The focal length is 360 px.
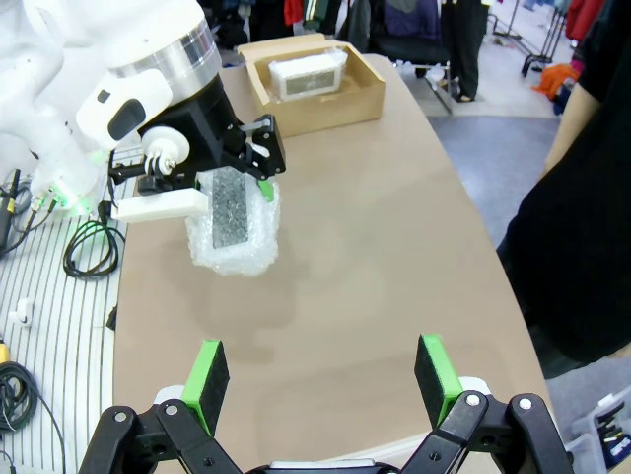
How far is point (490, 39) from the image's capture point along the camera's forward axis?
3.102 metres

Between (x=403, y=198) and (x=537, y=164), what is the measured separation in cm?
198.2

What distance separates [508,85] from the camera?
2.537 m

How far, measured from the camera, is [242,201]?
1.233 ft

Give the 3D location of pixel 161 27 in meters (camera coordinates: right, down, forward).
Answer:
(-0.104, -0.146, 0.194)

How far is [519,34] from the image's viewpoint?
3.209 m

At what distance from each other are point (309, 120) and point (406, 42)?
175.6cm

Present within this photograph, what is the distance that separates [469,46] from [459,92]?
384 mm

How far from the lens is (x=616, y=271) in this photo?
388 mm

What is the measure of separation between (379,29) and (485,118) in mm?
962

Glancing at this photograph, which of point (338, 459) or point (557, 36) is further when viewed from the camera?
point (557, 36)

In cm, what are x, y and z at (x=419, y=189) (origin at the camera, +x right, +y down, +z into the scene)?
(18.0, -9.5, 60.2)

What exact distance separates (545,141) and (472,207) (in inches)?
86.82

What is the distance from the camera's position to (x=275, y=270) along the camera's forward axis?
518mm

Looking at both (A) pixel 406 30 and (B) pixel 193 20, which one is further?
(A) pixel 406 30

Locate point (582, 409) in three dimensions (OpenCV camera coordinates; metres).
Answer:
(1.207, 0.749, 1.175)

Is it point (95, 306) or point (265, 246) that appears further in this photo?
point (95, 306)

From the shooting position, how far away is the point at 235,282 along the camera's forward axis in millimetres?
506

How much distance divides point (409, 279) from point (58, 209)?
0.826 m

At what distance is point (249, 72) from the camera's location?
661mm

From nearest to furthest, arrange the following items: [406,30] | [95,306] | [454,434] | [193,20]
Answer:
1. [454,434]
2. [193,20]
3. [95,306]
4. [406,30]

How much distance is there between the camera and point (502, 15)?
3.481 metres

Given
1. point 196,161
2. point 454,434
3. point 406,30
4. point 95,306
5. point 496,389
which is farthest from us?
point 406,30
